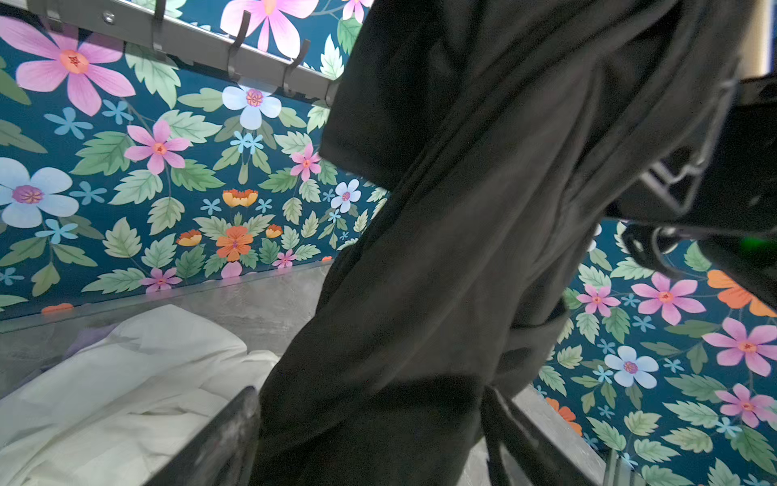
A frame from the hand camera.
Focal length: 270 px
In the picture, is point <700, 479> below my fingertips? Yes.
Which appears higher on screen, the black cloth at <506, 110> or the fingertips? The black cloth at <506, 110> is higher in the image.
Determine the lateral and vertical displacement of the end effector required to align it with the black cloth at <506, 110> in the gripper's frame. It's 3.9cm to the right and 8.5cm up in the gripper's frame.
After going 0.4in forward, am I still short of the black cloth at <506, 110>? Yes
